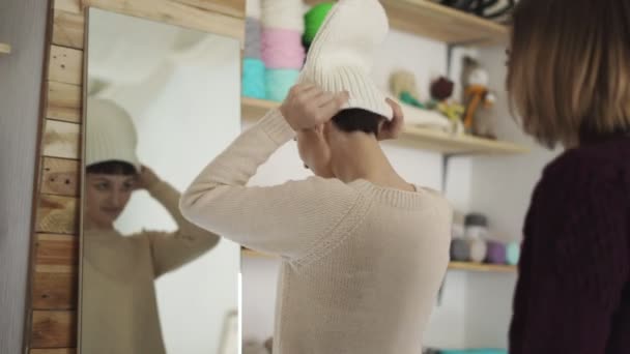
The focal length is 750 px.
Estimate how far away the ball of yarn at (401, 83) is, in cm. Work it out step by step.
Edge pixels: (388, 83), (417, 83)
Physical span ≈ 9.2 cm
Span in the image = 417 - 388 = 29 px
Depth = focal length · physical span / span in the image = 750 · 9.2 / 29 = 237.9 cm
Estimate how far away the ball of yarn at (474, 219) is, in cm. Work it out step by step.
Edge pixels: (464, 220), (488, 221)
Physical span ≈ 8.1 cm
Span in the image = √((488 - 464)² + (221 - 220)²) = 24 px
Depth = focal length · physical span / span in the image = 750 · 8.1 / 24 = 253.1 cm
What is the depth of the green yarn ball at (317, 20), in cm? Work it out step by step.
Edge pixels: (330, 1), (305, 43)
Physical span ≈ 13.5 cm
Span in the image = √((330 - 305)² + (43 - 1)²) = 49 px
Depth = focal length · physical span / span in the image = 750 · 13.5 / 49 = 206.6 cm
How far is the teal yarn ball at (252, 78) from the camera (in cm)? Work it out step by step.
Edge pixels: (253, 58), (253, 98)
Physical span ≈ 10.3 cm
Span in the image = 98 - 58 = 40 px
Depth = focal length · physical span / span in the image = 750 · 10.3 / 40 = 193.1 cm
